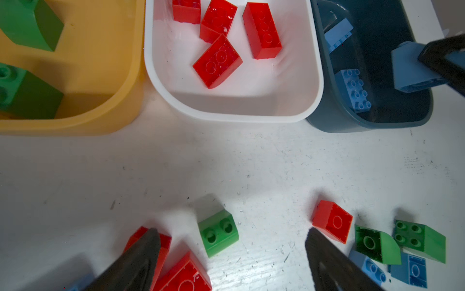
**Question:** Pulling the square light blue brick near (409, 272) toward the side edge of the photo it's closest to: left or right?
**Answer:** right

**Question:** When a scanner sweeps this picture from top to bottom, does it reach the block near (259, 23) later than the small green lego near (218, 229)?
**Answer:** no

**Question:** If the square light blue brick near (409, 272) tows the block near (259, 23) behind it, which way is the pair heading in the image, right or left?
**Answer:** right

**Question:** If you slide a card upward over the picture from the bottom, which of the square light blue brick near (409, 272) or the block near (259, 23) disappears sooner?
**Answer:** the square light blue brick

